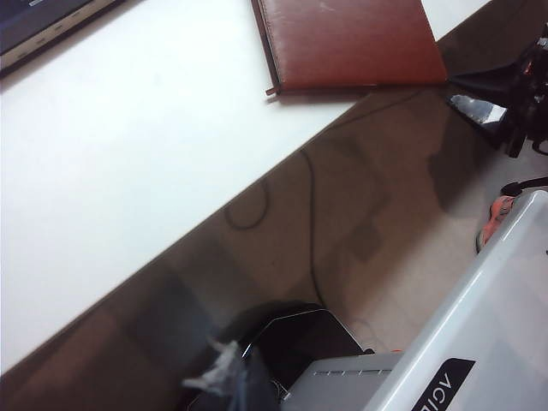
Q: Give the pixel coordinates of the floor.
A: [305, 223]
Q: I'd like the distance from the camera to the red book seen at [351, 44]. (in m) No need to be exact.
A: 0.42 meters
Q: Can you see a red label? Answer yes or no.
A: no
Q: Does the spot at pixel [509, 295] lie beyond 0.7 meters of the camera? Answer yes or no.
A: no
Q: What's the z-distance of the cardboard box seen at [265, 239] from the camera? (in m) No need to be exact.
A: not found
